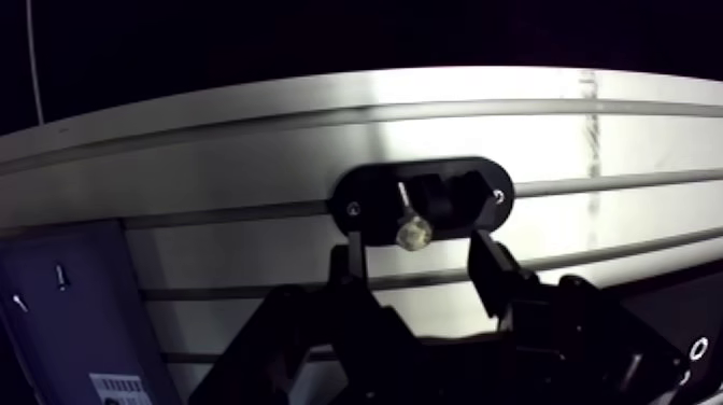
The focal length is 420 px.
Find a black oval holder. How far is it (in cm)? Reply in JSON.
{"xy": [360, 205], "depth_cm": 22.6}
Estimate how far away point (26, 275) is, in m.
0.237
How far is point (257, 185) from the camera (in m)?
0.232
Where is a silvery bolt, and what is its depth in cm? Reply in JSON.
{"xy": [411, 228], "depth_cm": 18.6}
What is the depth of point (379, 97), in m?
0.221
